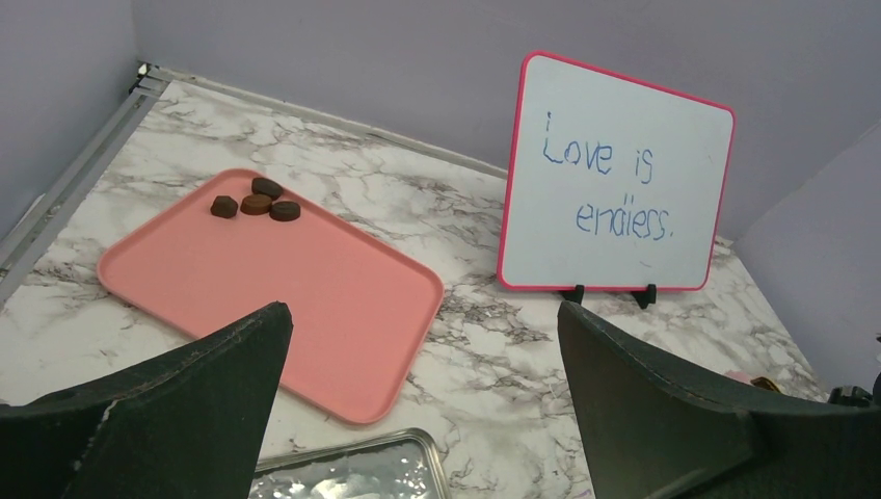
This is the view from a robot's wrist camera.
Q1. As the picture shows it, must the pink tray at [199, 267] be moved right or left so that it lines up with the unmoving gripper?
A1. Right

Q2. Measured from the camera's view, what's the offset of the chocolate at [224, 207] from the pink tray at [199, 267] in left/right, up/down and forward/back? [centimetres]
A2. Right 0.4 centimeters; up 6.6 centimeters; forward 4.4 centimeters

